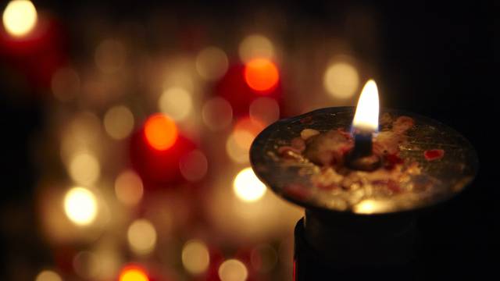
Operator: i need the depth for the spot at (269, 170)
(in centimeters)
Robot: about 41.8 cm
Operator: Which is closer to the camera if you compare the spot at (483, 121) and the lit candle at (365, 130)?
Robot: the lit candle at (365, 130)
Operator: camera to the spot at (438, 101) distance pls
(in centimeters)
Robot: about 60.6 cm
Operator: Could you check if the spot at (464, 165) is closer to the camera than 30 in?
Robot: yes
